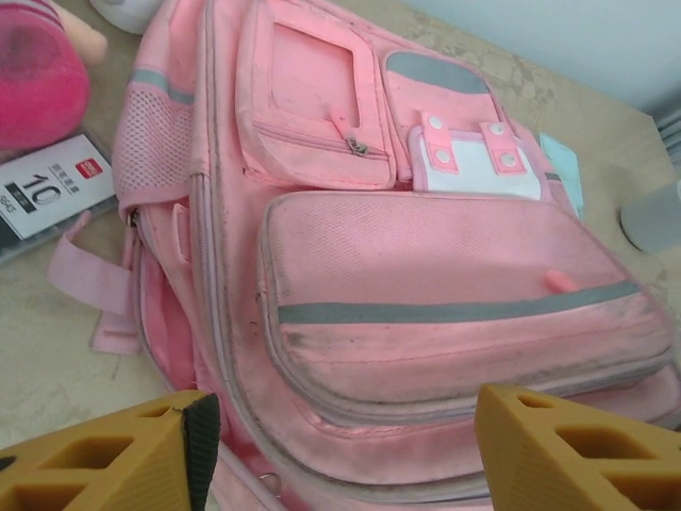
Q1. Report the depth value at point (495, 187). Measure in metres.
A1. 0.318 metres

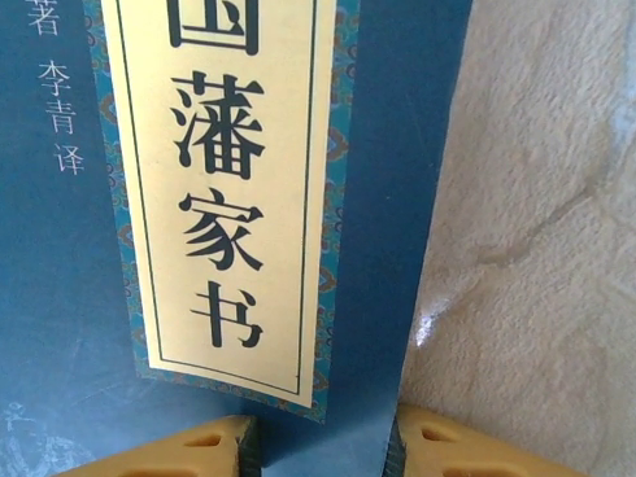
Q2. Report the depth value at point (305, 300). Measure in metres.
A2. 0.071 metres

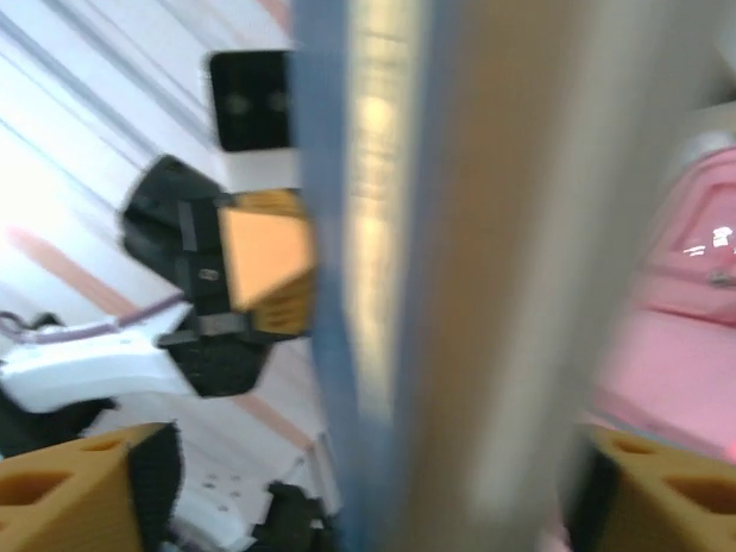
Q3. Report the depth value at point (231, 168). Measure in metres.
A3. 0.191 metres

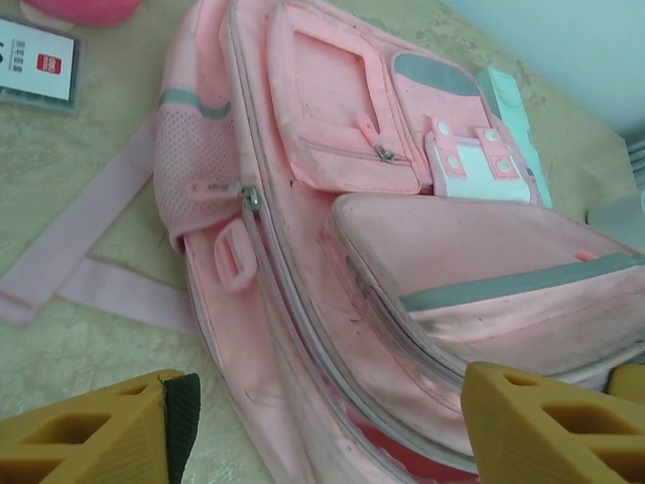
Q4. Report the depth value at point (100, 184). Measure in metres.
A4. 0.246 metres

